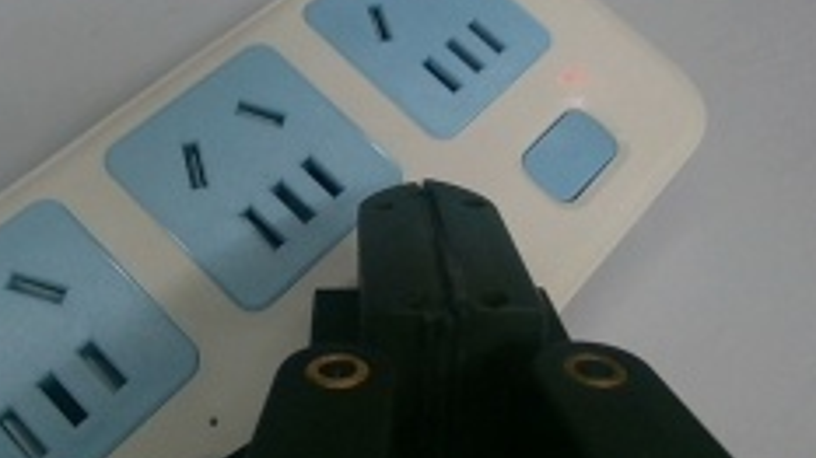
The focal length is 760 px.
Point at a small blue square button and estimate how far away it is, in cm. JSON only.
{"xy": [576, 148], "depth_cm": 12.9}
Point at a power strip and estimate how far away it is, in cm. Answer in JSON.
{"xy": [75, 340], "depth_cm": 10.2}
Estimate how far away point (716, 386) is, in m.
0.150
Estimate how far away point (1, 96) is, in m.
0.147
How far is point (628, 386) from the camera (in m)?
0.070
